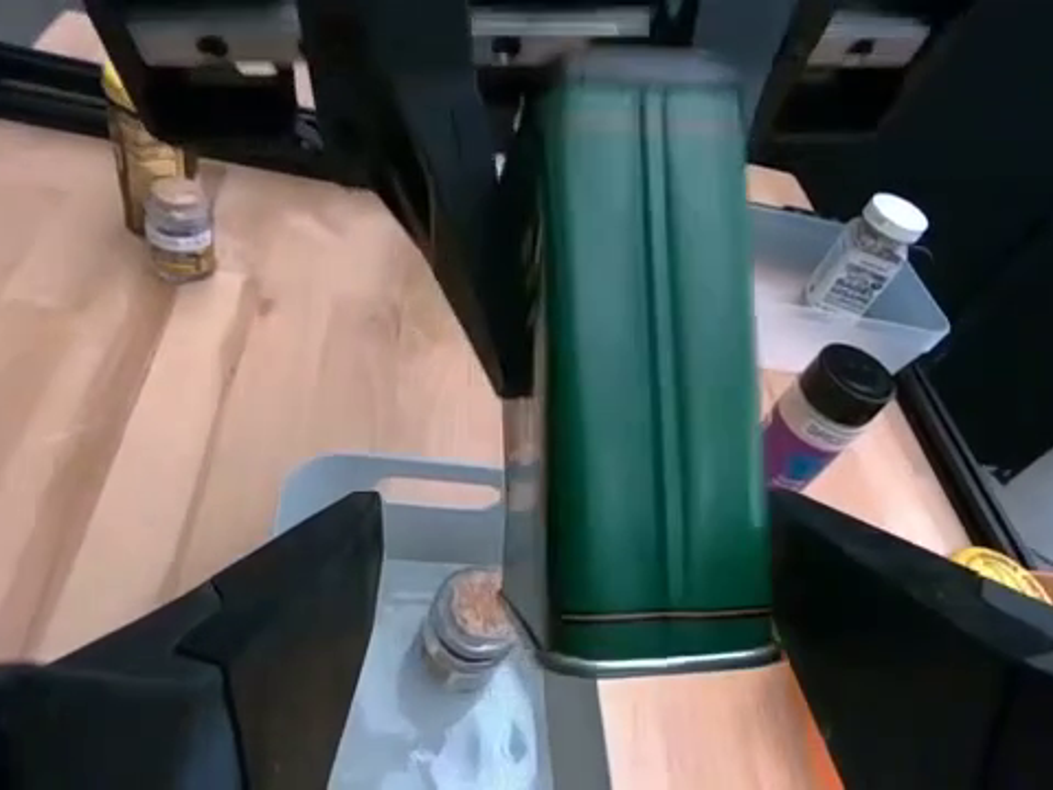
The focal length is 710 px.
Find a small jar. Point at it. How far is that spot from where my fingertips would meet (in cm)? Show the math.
Where the fingertips would meet: pixel (564, 519), depth ≈ 10.9 cm
Small jar: pixel (865, 260), depth ≈ 54.5 cm
Forward = object depth - fingertip depth = 54.5 - 10.9 = 43.6 cm
Right of the fingertips ≈ 27.5 cm
Down from the fingertips ≈ -12.5 cm
Straight-line distance = √(forward² + right² + down²) = √(43.6² + 27.5² + (-12.5)²) = 53.0 cm
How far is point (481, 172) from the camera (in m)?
0.122
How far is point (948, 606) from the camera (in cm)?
6.9
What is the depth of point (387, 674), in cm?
32.5
